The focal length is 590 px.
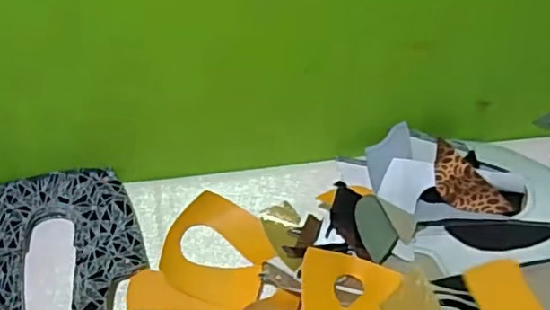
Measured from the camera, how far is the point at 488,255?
61.3cm

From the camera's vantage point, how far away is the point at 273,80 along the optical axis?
0.616m

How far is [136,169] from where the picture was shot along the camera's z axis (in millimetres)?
694

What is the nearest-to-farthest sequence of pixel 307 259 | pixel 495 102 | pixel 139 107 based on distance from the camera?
pixel 307 259, pixel 139 107, pixel 495 102

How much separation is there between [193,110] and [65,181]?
173 millimetres

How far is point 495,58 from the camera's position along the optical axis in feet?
2.054

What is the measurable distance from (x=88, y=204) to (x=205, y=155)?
0.149 m

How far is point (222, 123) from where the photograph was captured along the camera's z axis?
0.657 metres

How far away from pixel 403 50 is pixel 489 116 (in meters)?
0.154

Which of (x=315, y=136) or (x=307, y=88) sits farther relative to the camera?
(x=315, y=136)

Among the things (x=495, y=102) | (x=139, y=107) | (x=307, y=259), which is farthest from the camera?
(x=495, y=102)

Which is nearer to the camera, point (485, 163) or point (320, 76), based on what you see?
point (320, 76)

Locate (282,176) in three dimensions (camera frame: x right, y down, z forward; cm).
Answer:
(0.7, 2.6, 71.2)

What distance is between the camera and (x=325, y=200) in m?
0.659

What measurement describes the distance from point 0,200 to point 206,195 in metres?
0.238

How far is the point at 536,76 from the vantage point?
65.6cm

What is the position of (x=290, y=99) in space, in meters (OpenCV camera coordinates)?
(0.014, -0.058, 0.638)

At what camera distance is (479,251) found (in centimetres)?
61.4

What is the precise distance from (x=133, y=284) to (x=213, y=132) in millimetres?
191

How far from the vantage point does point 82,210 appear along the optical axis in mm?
641

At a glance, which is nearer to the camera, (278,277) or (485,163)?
(278,277)

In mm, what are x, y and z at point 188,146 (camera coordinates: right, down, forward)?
(-100, -11, 678)

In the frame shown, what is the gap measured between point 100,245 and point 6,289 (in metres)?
0.113
